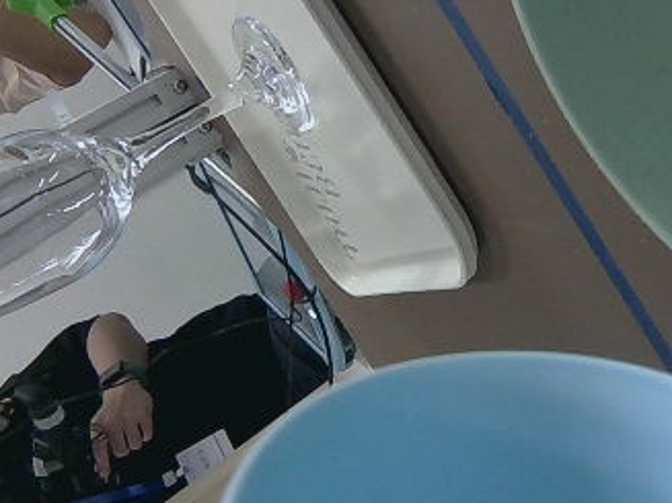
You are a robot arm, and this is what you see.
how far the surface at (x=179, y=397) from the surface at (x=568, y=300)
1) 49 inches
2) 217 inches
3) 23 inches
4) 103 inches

1)

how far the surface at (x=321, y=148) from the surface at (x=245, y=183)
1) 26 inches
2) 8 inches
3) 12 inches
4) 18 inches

2)

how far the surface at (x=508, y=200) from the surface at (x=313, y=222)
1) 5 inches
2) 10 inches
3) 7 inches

2)

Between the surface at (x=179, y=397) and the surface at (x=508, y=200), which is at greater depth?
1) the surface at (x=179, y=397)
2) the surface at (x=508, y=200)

1)

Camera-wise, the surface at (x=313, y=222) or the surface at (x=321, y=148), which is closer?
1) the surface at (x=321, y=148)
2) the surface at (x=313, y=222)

1)

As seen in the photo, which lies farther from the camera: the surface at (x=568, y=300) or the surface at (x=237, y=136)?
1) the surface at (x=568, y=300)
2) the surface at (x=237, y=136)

2)

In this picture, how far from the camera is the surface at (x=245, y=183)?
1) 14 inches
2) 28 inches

2)

